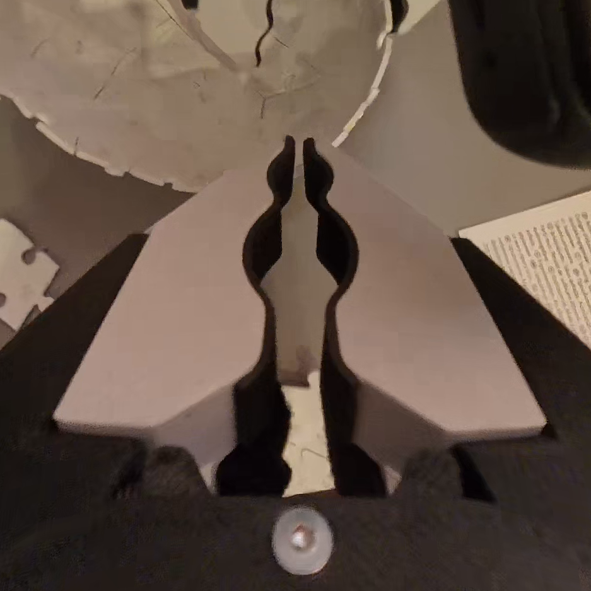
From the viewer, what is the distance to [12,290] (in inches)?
7.47

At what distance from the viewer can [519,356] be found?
0.250 ft

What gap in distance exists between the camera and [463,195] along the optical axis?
0.667 ft

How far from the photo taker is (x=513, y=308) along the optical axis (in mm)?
83

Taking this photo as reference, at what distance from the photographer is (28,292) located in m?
0.19

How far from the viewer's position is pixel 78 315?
0.08m

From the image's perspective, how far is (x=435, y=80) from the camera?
0.20m

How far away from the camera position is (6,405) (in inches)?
2.77

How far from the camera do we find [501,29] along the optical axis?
0.151 feet
